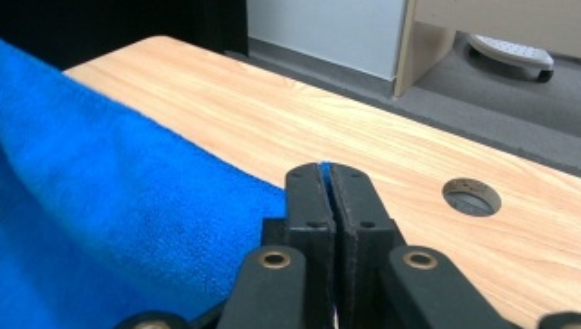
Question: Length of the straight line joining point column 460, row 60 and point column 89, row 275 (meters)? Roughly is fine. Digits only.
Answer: 1.96

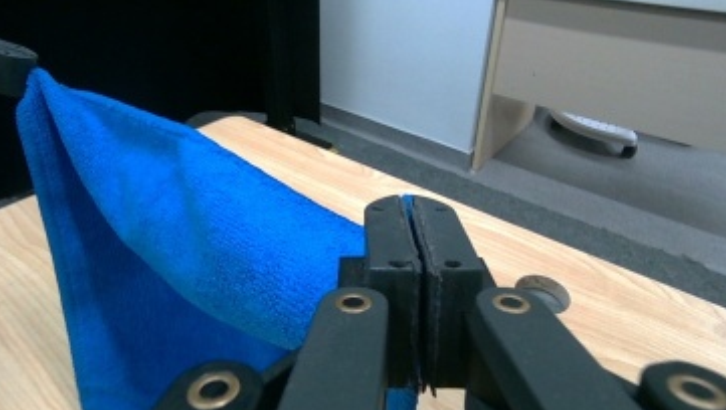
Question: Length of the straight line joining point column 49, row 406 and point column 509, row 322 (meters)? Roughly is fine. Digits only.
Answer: 0.38

